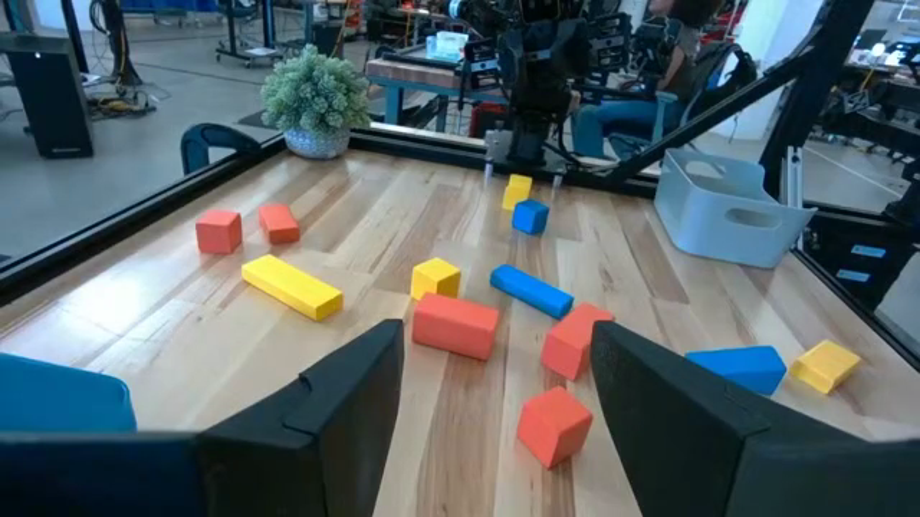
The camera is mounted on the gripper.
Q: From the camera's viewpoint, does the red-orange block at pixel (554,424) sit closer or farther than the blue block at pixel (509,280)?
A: Closer.
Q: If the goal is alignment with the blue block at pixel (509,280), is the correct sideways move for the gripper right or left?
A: Right.
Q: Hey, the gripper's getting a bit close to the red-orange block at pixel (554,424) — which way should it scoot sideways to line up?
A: Right.
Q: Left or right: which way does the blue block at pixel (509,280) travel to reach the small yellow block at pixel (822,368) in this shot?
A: Right.
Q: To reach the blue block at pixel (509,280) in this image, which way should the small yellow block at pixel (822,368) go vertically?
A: Up.
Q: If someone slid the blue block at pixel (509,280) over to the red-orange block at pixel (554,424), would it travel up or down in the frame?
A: Down.
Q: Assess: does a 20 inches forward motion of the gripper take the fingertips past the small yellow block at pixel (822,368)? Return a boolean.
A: True
